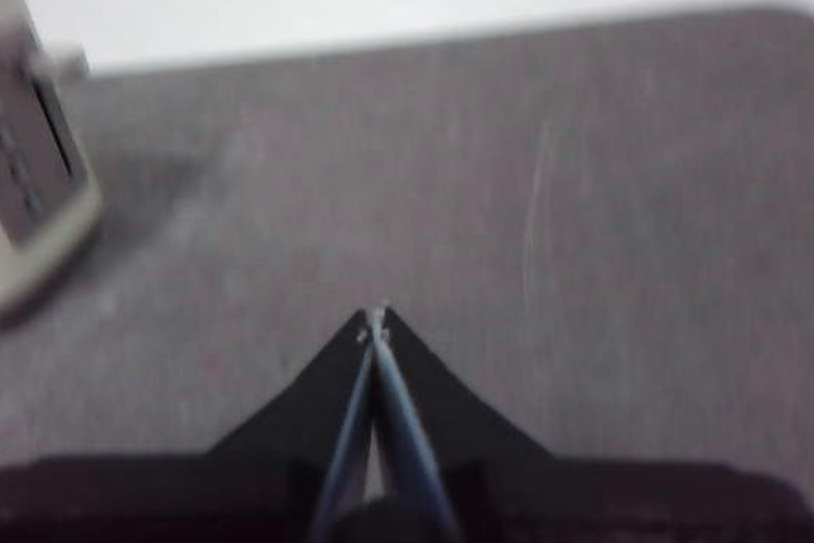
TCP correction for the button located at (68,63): left: 6.6 inches, up: 0.2 inches
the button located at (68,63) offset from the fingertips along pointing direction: 10.5 inches
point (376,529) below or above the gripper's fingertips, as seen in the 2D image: below
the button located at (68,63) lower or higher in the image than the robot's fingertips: higher
